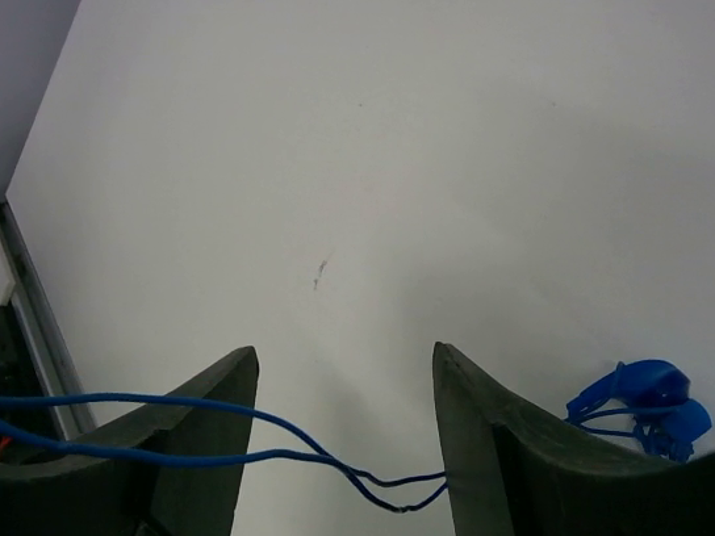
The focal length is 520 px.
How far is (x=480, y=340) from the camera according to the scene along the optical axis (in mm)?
173

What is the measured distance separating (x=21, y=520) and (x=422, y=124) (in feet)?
0.61

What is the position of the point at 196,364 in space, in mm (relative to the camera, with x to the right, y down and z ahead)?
(-85, 51, 274)

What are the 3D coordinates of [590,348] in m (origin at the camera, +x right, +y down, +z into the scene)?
(0.068, 0.024, 0.150)

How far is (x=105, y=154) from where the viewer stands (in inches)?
15.48

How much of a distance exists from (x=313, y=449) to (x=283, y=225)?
10.4 centimetres

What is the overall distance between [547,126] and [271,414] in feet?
0.53

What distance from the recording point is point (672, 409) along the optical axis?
0.434 ft

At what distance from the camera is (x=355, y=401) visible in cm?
20.2

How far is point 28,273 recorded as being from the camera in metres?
0.45

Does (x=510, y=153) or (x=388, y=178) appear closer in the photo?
(x=510, y=153)

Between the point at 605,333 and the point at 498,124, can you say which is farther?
the point at 498,124

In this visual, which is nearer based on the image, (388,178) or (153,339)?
(388,178)

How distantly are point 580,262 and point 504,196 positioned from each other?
35 mm

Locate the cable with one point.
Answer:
[348, 473]

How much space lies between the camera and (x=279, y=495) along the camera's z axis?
219 mm

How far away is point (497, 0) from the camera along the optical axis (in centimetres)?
19.4

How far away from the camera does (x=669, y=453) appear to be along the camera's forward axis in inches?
5.19
